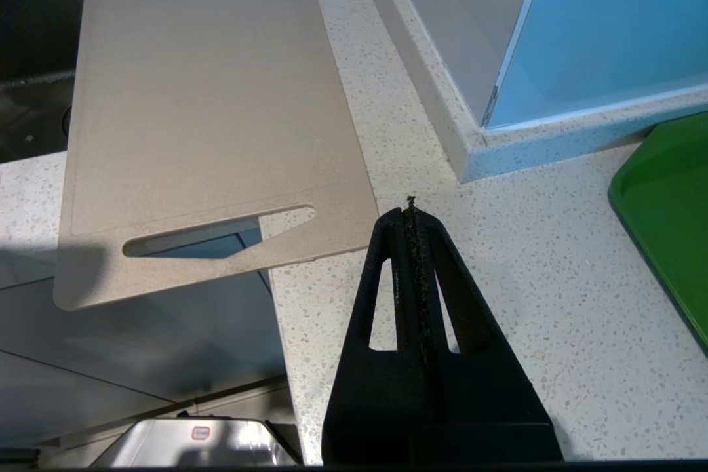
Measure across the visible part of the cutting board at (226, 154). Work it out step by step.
Actual size ~ 26.5 cm
Endpoints: (67, 154), (361, 154)
Size in the image = 361 - 67 = 294 px
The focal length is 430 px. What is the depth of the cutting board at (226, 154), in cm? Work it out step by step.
Distance = focal length * actual size / size in the image = 430 * 26.5 / 294 = 38.8 cm
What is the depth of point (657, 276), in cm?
30.8
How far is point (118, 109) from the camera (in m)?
0.404
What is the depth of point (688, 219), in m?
0.330
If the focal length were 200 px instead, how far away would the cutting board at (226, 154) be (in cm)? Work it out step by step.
Distance = focal length * actual size / size in the image = 200 * 26.5 / 294 = 18.0 cm
